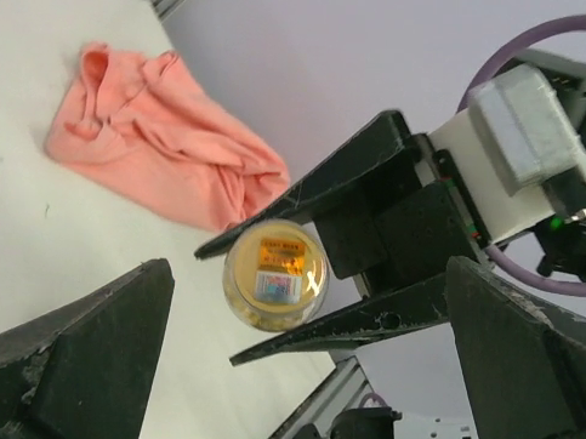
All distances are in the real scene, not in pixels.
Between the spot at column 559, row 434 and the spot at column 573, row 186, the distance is 0.11 m.
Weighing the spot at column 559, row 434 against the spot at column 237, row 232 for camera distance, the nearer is the spot at column 559, row 434.
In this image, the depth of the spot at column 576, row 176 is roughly 0.16 m.
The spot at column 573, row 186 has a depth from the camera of 0.16 m.
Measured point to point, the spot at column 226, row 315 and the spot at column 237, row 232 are 0.37 m apart.
